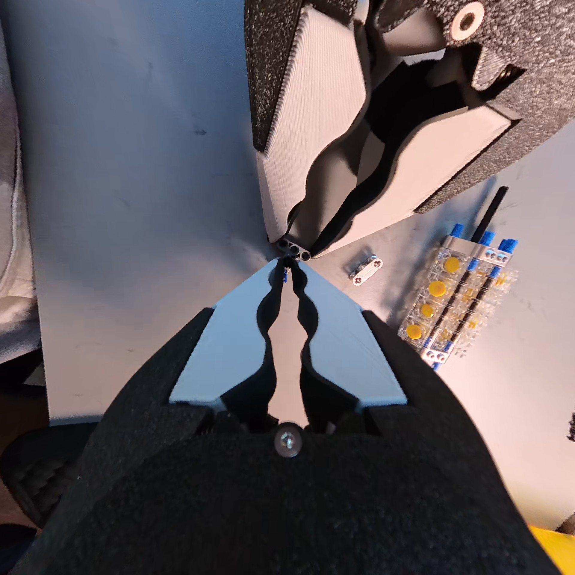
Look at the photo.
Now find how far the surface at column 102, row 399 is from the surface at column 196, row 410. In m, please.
0.191 meters

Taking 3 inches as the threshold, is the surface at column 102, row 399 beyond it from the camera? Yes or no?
yes

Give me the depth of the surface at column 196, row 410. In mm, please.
62 millimeters

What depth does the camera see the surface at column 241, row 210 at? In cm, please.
14.8 centimeters

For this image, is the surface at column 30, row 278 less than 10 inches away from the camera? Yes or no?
yes

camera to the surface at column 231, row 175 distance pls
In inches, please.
5.5 inches

